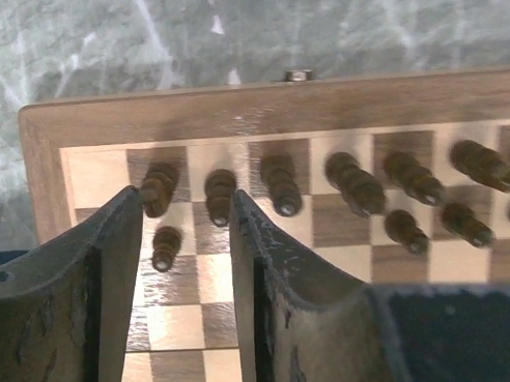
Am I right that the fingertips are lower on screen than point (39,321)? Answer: No
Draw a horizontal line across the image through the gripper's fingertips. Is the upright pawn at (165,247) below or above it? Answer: Below
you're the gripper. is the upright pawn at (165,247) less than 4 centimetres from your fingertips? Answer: No
